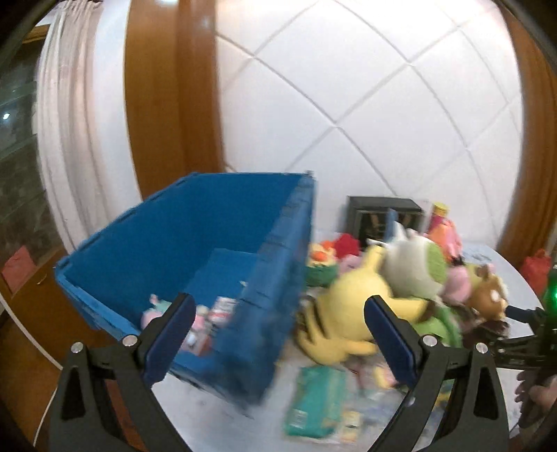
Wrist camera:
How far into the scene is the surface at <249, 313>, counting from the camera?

198 millimeters

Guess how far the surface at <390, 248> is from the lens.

458 millimeters

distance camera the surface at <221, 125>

737 millimeters

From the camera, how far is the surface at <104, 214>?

1117 millimeters

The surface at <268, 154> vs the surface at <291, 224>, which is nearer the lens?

the surface at <291, 224>

